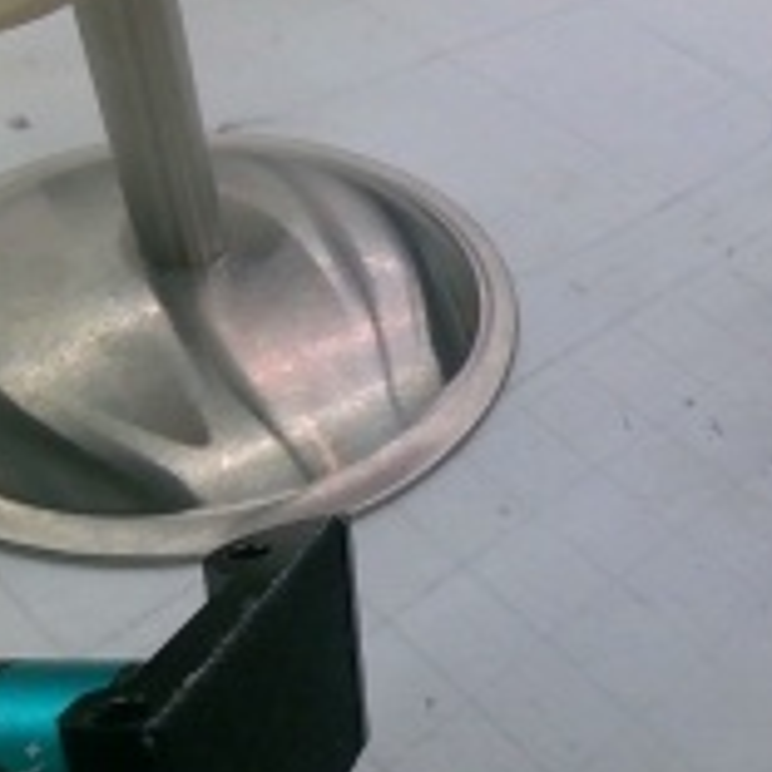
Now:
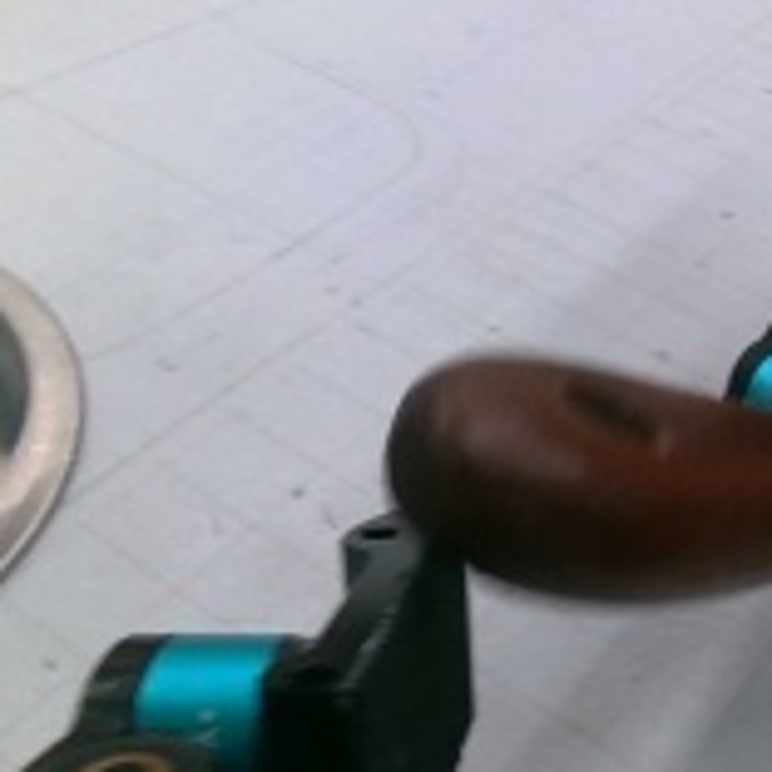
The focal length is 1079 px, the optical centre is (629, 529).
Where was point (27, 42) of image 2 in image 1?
[450, 12]
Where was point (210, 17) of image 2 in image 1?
out of view
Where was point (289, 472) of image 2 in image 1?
[681, 386]
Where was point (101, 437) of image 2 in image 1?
[531, 341]
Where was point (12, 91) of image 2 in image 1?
[441, 53]
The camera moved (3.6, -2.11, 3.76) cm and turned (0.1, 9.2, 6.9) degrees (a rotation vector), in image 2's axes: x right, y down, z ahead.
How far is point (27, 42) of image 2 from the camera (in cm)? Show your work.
In image 1: (450, 12)
Lens distortion: small
With the camera's turn undone = (450, 12) rotated by (-0.1, -9.2, -6.9) degrees = (201, 28)
Parallax in x = 201 - 27 = 174 px
Pixels from centre = 201 - 629 = -428 px
Depth = (focal length * move right - pixels from centre * move ahead) / parallax = (1079 * 3.6 - (-428) * 3.76) / 174 = (3884.4 - (-1609.28)) / 174 = 5493.68 / 174 = 31.6 cm
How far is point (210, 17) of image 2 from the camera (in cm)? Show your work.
In image 1: out of view, so can't triangulate
Depth by eye ≈ 33.2 cm
